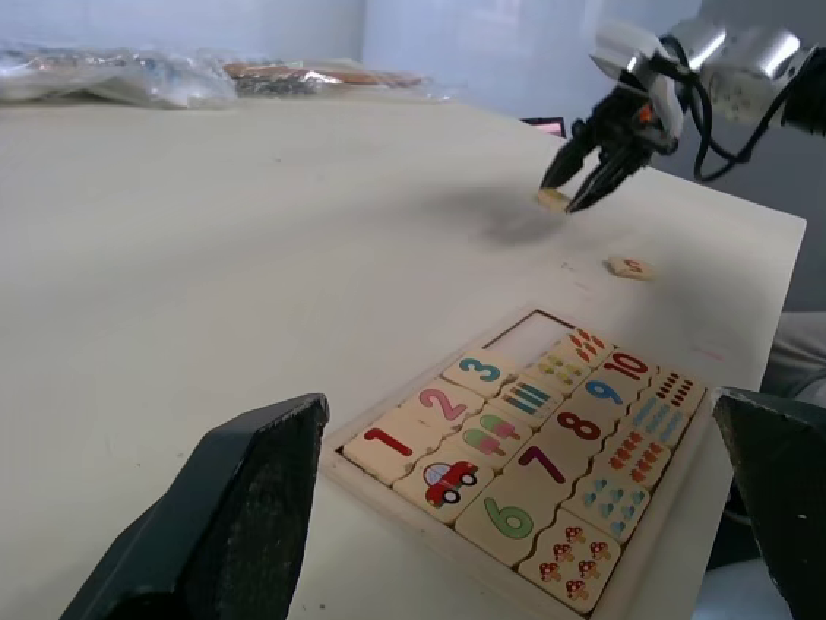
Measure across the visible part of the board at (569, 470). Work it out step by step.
Physical span ≈ 12.8 cm
Endpoints: (420, 377), (662, 528)
Span in pixels = sqrt((662 - 420)^2 + (528 - 377)^2) = 285 px
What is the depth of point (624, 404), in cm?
29.9
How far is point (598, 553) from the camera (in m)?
0.215
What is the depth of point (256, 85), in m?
0.695
